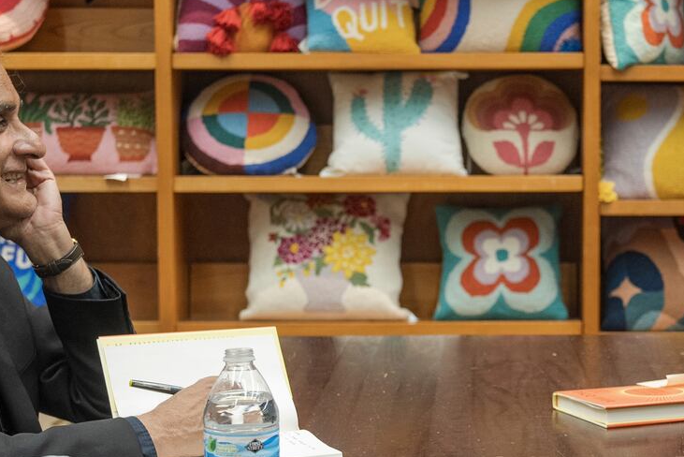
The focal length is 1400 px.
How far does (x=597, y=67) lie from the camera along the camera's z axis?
373cm

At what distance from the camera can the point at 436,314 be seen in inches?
155

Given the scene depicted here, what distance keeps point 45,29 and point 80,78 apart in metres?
0.17

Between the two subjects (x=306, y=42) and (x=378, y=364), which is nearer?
(x=378, y=364)

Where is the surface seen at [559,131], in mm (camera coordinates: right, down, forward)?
(603, -269, 3855)

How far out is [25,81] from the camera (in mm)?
4133

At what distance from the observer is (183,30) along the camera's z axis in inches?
150

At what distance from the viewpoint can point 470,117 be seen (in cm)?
393

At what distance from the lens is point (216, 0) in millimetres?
3821

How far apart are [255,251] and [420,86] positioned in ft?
2.16

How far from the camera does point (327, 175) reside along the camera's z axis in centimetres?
383

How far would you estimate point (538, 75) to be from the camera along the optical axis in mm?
4010

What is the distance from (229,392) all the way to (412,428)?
430 millimetres

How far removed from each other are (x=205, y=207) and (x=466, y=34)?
95 cm

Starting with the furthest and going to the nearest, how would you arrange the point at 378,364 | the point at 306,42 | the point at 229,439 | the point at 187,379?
the point at 306,42 > the point at 378,364 > the point at 187,379 > the point at 229,439

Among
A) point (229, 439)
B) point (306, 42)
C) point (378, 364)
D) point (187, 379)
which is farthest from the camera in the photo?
point (306, 42)

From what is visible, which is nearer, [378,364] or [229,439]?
[229,439]

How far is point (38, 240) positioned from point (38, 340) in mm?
151

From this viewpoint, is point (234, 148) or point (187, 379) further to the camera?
point (234, 148)

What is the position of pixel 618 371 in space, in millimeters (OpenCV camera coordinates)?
(453, 233, 2273)

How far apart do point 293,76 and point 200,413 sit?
256 cm

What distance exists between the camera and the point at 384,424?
1.97 meters

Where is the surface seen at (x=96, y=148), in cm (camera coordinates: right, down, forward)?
(-68, -22, 390)
